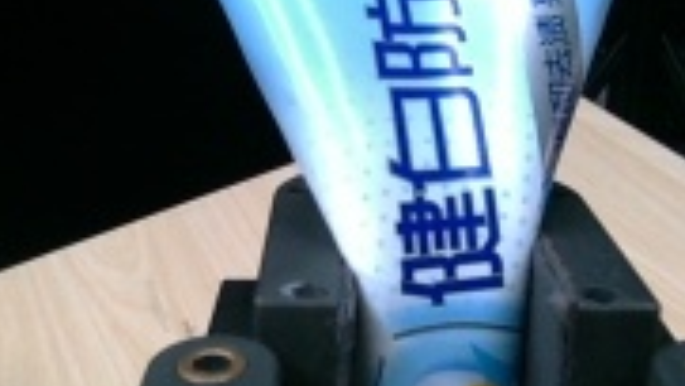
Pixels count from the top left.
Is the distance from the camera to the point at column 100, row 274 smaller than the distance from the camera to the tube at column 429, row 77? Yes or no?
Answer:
no
